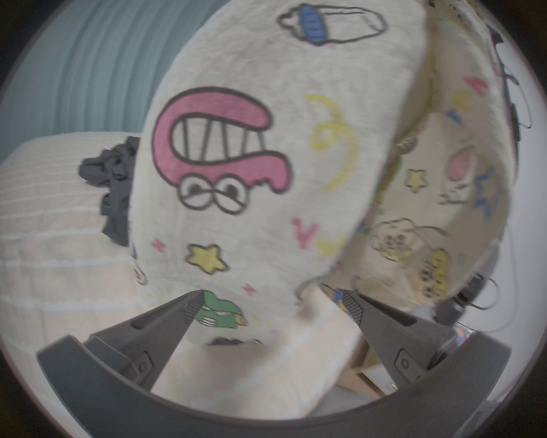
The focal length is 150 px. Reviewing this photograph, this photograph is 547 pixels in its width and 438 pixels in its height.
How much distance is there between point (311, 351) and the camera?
188 millimetres

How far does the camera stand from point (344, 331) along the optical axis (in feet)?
0.760

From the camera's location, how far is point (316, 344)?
0.200 m
